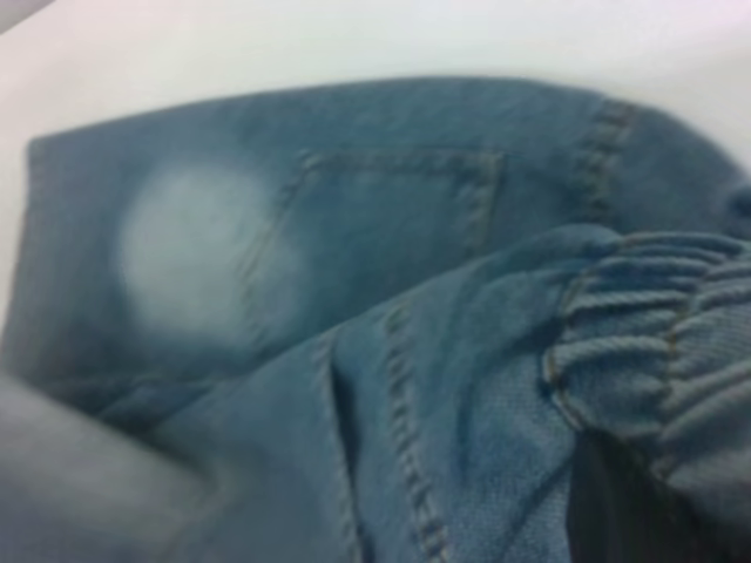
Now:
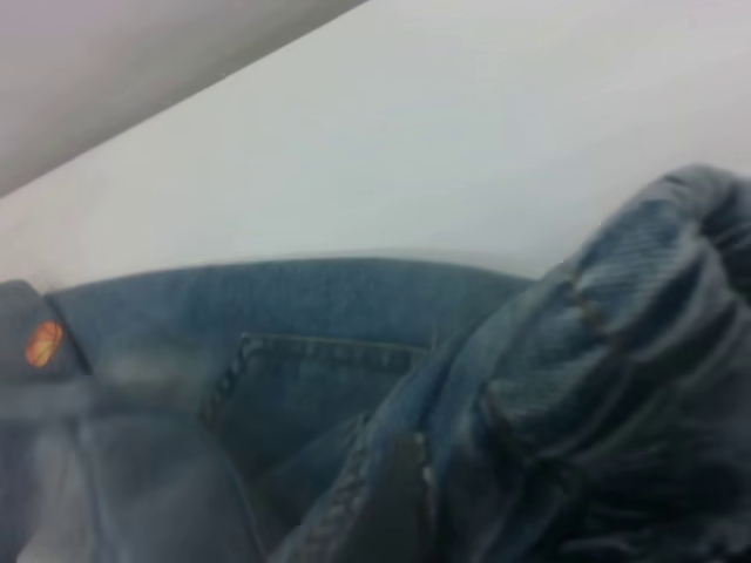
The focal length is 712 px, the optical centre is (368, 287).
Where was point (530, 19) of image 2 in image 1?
out of view
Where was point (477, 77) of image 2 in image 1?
out of view
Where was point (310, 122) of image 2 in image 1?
out of view
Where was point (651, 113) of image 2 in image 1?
out of view
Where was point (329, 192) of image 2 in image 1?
out of view
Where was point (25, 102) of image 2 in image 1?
out of view
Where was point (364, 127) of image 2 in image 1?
out of view
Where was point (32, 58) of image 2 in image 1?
out of view
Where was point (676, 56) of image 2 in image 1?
out of view
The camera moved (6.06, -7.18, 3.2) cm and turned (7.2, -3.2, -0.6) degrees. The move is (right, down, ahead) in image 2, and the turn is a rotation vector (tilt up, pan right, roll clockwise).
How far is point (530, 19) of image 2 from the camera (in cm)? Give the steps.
Same point in image 1: out of view, so can't triangulate
Depth: about 23.7 cm
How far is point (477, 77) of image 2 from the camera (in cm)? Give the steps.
Same point in image 1: out of view, so can't triangulate
Depth: about 24.8 cm
